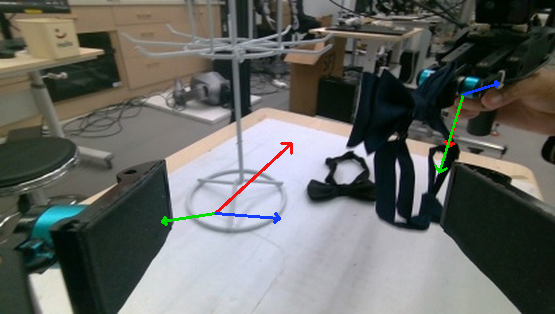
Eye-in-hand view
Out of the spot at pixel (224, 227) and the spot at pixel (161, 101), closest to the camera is the spot at pixel (224, 227).
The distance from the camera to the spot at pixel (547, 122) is 0.3 meters.
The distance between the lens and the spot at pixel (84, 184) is 1.5 meters.
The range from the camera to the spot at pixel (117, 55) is 2.4 meters.
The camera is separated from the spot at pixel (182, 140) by 2.0 meters.
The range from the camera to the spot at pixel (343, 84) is 2.1 meters.
